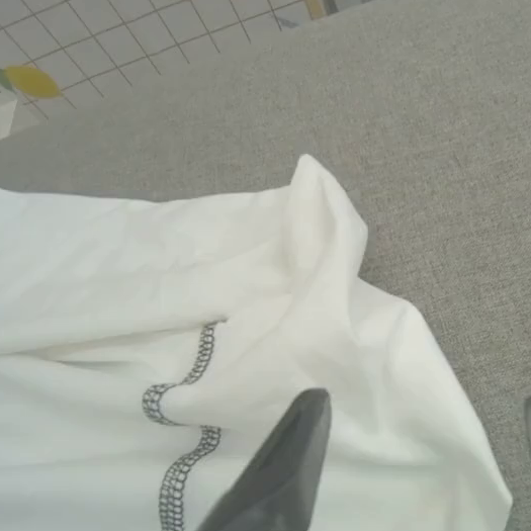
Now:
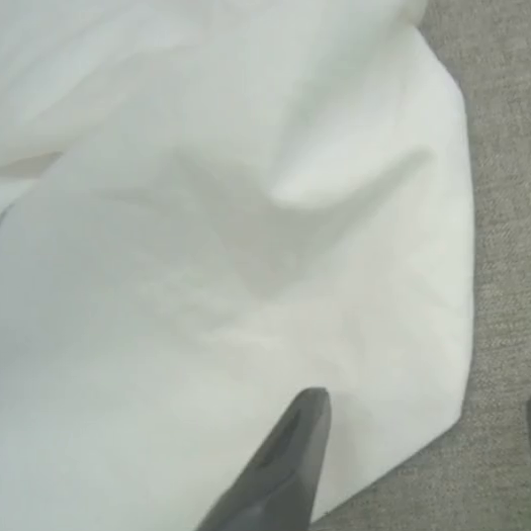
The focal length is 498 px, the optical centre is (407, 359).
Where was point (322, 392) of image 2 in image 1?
on the gripper
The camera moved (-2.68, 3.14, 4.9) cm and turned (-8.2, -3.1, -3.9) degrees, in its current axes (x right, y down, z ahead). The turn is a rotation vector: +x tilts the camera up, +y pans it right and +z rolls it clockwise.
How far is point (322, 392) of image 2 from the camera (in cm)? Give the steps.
Same point in image 1: it moves with the camera, so can't triangulate
Depth by eye ≈ 10.5 cm
